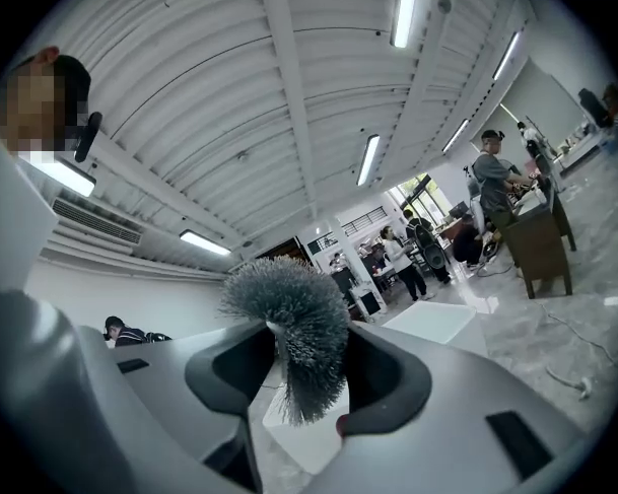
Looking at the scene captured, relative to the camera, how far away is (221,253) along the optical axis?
258.7 centimetres

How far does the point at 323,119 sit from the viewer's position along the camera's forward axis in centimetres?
161.4

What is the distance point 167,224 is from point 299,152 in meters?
2.153

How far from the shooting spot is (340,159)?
2.462 m

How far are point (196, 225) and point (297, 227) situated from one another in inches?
85.87

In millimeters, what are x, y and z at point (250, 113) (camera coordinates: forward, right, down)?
(1191, -594, -1349)

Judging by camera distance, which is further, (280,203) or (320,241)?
(320,241)

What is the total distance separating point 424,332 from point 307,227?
3136 millimetres

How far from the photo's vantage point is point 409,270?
8.567 ft

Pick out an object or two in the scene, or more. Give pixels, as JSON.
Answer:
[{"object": "bristles", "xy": [292, 331]}]

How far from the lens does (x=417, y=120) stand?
2085 millimetres

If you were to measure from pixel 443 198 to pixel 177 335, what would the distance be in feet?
25.684

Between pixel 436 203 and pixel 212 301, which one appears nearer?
pixel 212 301

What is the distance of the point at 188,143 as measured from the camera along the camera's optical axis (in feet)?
3.682

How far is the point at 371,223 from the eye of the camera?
163.11 inches

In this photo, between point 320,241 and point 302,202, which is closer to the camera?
point 302,202

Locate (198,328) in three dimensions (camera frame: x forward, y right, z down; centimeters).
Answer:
(240.6, -214.6, 158.7)

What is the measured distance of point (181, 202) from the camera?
1.499 meters
